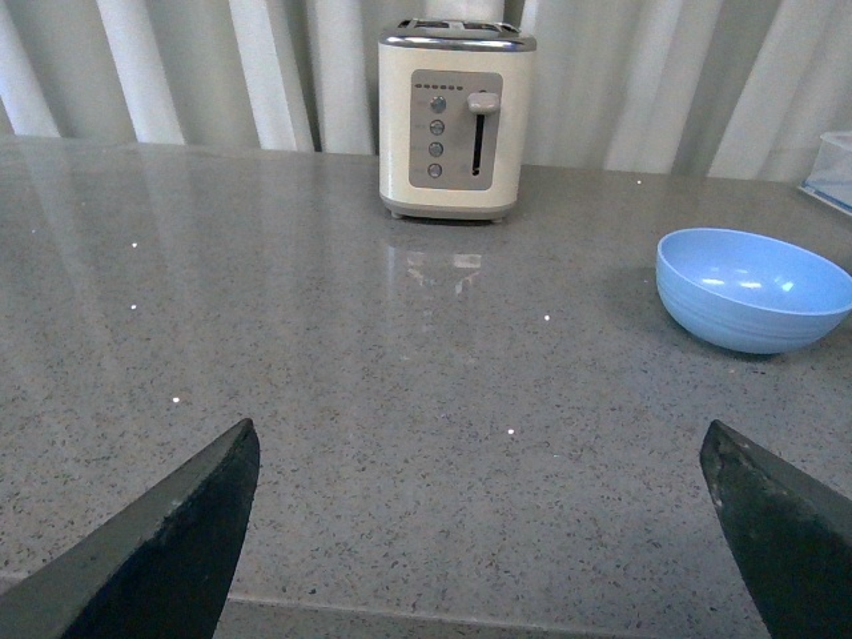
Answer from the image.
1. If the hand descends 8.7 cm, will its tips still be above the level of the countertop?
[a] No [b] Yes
b
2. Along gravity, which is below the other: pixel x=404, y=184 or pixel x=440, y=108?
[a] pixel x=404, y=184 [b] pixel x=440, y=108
a
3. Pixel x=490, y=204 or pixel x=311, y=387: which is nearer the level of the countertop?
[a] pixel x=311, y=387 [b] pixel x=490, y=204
a
